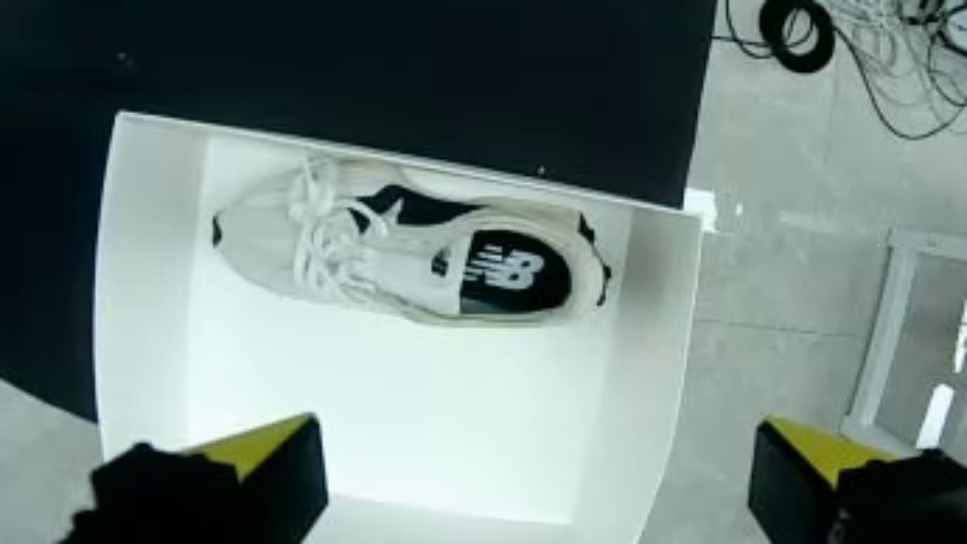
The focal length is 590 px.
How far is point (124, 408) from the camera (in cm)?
34.2
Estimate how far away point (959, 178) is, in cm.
133.6
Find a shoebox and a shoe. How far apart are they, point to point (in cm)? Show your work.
Shoebox: pixel (497, 458), depth ≈ 48.2 cm
Shoe: pixel (334, 231), depth ≈ 38.3 cm
Offset across the image ≈ 22.3 cm
Depth offset = 48.2 - 38.3 = 9.9 cm
Distance = sqrt(offset across the image^2 + depth offset^2) = sqrt(22.3^2 + 9.9^2) = 24.4 cm
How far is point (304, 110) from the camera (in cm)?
45.1
